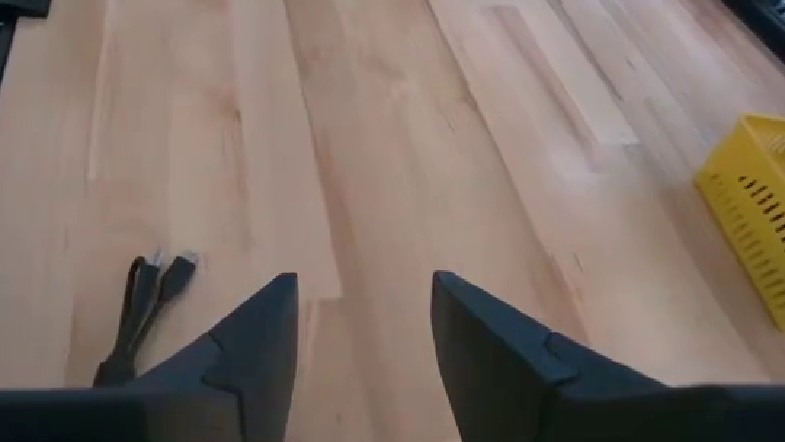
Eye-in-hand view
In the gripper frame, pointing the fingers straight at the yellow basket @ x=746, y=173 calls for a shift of 27.8 cm right and 3.3 cm down.
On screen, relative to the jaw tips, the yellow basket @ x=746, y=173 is higher.
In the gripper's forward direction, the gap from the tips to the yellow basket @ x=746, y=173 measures 21.3 cm.
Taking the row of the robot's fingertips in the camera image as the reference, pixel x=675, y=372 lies below it.
